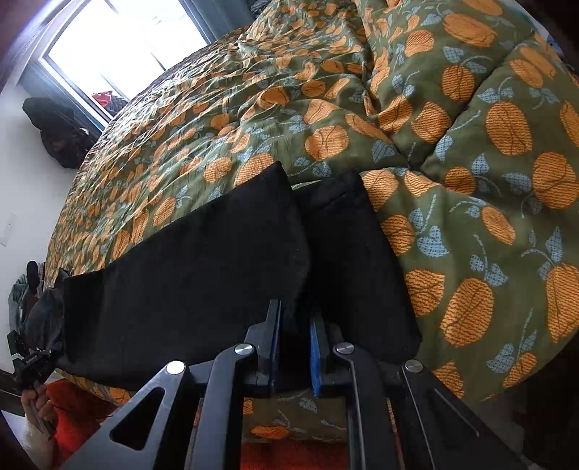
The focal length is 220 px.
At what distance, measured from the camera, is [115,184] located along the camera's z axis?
377 millimetres

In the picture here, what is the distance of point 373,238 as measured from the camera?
124 millimetres

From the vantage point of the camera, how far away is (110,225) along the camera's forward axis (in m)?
0.32

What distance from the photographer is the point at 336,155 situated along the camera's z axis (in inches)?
6.79

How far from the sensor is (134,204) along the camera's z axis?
12.19 inches

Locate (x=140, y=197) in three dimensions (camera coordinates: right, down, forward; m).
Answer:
(-0.256, -0.086, 0.304)

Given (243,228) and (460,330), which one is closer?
(460,330)

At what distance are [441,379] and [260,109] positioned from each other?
326 millimetres

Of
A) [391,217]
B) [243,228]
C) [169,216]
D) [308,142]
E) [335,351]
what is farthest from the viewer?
[169,216]

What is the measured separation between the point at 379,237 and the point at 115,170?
0.62 meters

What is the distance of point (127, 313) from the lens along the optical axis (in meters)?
0.17

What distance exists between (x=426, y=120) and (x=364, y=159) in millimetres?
64

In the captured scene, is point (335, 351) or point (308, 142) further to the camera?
point (308, 142)

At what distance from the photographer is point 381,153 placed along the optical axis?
0.524 feet

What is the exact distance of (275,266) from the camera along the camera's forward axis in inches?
5.19

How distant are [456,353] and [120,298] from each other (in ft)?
0.97

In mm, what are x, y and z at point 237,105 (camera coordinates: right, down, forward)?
(-92, -237, 305)
